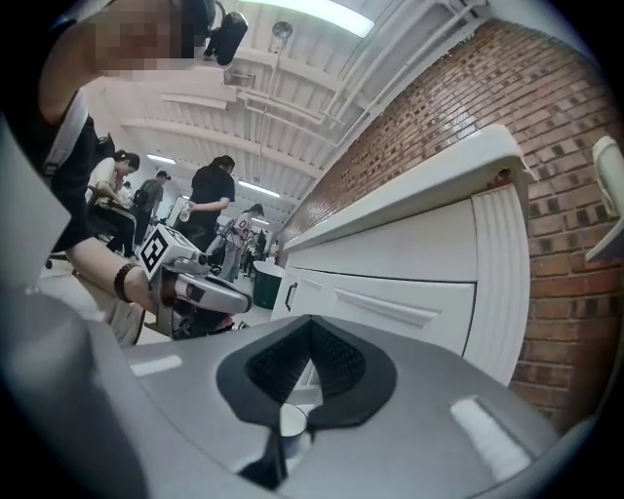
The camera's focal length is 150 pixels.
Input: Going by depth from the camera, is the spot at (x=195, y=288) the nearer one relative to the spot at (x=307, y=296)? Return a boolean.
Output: true
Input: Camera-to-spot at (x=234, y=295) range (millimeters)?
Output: 189 mm
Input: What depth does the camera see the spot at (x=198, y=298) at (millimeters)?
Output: 168 mm
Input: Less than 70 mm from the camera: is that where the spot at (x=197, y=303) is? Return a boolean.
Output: false
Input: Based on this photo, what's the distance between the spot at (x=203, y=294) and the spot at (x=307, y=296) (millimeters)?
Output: 362 mm
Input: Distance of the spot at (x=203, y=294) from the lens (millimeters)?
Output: 171 mm
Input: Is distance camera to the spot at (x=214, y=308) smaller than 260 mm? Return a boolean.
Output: true
